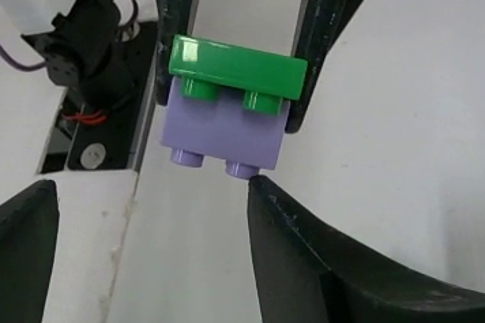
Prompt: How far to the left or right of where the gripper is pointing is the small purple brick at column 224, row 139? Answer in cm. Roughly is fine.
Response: right 2 centimeters

